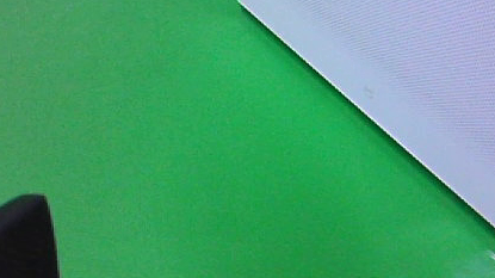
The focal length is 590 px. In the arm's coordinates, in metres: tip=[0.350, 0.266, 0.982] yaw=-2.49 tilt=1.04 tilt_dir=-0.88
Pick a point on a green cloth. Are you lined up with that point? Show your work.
Green cloth: pixel (241, 221)
Spot straight below the gripper: below the image
Offset right in the image ≈ -0.045 m
Offset up in the image ≈ 0.129 m
Image right, in the arm's axes = (cos(yaw), sin(yaw)) = (cos(-2.49), sin(-2.49)) = (-0.795, -0.606)
Image up, in the arm's axes = (-sin(yaw), cos(yaw)) = (0.606, -0.795)
Move = offset right × image right + offset up × image up = -0.045 × (-0.795, -0.606) + 0.129 × (0.606, -0.795) = (0.114, -0.075) m
Goal = tip + move = (0.350, 0.266) + (0.114, -0.075) = (0.464, 0.191) m
Distance to move = √(0.114² + (-0.075)²) = 0.136 m
Lined up (within 0.02 m)? 0.136 ≥ 0.02, so no
